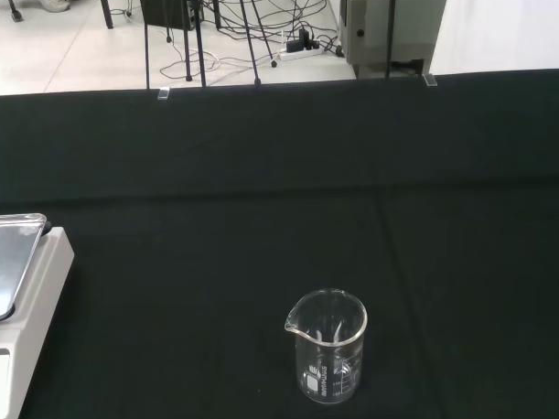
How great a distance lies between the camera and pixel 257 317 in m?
0.627

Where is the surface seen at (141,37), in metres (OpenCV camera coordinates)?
(-0.696, -0.872, 2.857)

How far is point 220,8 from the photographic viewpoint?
3.084m

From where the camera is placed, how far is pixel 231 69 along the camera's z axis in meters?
2.557

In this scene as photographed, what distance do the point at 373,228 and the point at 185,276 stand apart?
25.2 cm

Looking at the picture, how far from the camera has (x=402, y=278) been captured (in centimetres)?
66.6

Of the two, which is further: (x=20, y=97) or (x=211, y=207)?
(x=20, y=97)

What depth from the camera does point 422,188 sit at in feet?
2.614

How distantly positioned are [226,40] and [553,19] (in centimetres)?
171.5

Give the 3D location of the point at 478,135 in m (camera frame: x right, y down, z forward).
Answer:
(0.317, -0.118, 0.896)

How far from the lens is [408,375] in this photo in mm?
564

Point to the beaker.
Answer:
(327, 358)

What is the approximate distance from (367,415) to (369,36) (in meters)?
1.928

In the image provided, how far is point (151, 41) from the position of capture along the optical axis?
279.1 centimetres

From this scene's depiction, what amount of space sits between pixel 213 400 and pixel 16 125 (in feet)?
2.142

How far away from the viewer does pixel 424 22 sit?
7.063ft

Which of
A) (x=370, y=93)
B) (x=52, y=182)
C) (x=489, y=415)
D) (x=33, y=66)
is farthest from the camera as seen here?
(x=33, y=66)

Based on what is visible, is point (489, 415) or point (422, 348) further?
point (422, 348)
